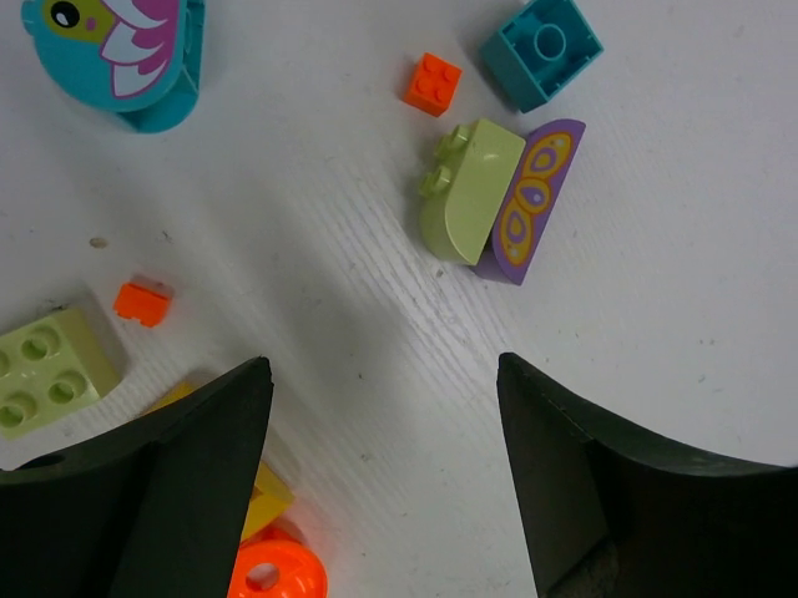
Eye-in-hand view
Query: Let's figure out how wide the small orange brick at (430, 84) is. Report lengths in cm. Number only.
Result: 1.7
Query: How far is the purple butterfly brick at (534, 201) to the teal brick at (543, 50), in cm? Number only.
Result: 6.2
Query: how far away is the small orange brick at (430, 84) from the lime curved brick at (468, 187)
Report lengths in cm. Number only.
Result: 4.4
